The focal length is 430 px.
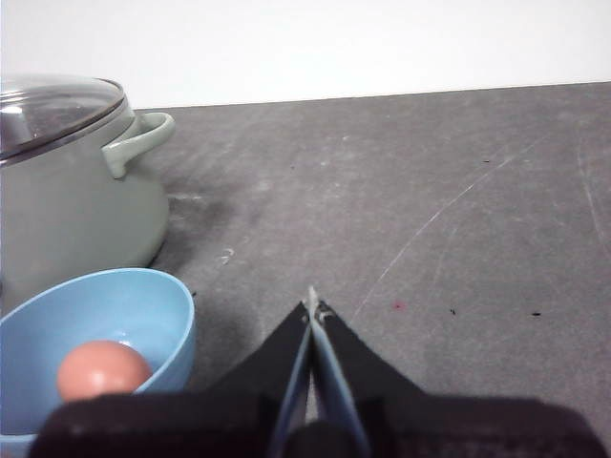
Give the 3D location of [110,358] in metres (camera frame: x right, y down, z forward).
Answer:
(-0.113, 0.073, 0.242)

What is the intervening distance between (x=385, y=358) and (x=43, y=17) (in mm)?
873

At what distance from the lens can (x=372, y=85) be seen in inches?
29.25

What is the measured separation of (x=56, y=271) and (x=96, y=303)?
34mm

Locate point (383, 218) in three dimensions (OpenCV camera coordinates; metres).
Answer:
(0.067, -0.009, 0.409)

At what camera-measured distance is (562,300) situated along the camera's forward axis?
0.966 ft

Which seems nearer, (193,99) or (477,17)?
(477,17)

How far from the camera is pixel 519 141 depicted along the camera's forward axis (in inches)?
20.41

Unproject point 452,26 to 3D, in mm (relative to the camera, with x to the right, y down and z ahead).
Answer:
(216, -312, 669)

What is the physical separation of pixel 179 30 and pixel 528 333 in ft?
2.402

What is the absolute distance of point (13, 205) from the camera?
0.257m

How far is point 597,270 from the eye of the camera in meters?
0.315

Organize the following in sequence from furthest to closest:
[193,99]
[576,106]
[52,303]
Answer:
1. [193,99]
2. [576,106]
3. [52,303]

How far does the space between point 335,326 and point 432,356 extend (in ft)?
0.591

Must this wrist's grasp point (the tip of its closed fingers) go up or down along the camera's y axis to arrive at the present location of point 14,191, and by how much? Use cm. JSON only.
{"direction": "up", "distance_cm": 4.7}

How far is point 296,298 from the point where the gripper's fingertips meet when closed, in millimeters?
196

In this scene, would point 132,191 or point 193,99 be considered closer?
point 132,191

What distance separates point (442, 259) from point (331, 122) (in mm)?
370

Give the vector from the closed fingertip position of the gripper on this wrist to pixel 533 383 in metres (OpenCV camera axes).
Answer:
(0.124, 0.062, 0.110)

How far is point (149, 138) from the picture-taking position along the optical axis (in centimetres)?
30.7

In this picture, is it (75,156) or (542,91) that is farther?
(542,91)

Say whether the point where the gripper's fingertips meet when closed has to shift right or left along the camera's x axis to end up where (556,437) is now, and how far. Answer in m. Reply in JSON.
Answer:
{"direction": "right", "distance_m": 0.030}

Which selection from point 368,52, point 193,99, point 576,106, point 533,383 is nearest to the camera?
point 533,383

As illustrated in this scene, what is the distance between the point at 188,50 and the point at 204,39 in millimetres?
39

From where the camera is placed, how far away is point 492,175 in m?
0.458

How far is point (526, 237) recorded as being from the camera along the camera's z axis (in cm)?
35.8

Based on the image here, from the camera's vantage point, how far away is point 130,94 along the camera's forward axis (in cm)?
83.9
